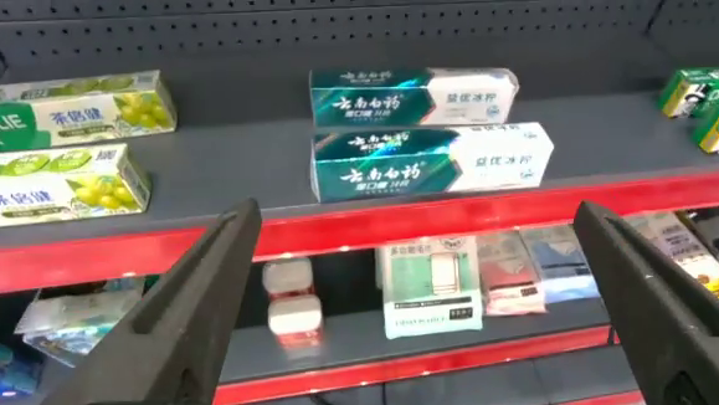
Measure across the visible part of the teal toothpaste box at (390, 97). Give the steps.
Physical size: about 21.5 cm
Edge pixels: (312, 99), (514, 95)
Apparent size = sqrt((514 - 312)^2 + (99 - 95)^2) = 202 px
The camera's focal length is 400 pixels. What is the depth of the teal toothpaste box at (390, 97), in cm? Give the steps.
Distance = focal length * physical size / apparent size = 400 * 21.5 / 202 = 42.6 cm
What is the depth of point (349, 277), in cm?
77.5
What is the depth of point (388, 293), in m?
0.687
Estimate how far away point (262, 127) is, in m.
0.432
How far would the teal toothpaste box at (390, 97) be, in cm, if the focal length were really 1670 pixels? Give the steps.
Distance = focal length * physical size / apparent size = 1670 * 21.5 / 202 = 177.7 cm
